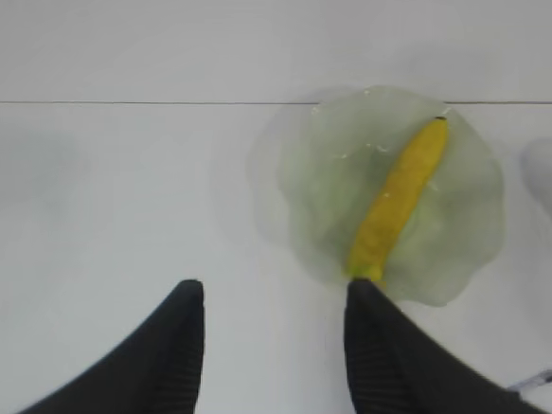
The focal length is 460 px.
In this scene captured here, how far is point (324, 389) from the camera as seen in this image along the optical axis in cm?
43.1

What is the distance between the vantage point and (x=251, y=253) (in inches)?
18.11

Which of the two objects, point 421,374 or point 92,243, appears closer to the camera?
point 421,374

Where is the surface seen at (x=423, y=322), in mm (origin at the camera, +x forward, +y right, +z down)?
(455, 141, 110)

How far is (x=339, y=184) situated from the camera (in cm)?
48.8

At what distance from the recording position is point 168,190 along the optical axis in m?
0.473

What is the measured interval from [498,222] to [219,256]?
0.267m

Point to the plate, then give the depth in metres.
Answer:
[322,168], 0.484 metres

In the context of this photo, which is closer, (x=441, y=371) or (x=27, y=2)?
(x=441, y=371)

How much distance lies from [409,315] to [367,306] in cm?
38.1

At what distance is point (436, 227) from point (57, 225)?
37.8cm

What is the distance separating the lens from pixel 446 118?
1.558 feet

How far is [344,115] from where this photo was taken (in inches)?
18.78

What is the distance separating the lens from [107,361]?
0.268 feet

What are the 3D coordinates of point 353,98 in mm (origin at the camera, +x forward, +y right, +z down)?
(476, 80, -112)

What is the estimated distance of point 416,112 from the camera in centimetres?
48.4

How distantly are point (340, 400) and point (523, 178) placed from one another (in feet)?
0.972
